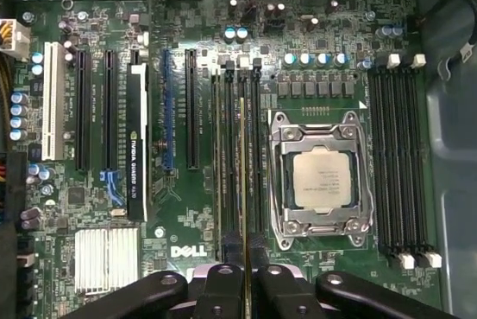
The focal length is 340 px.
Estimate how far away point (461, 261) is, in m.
0.241
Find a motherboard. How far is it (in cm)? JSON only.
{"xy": [182, 128], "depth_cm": 26.0}
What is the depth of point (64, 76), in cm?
25.6
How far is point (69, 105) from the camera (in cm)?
25.6
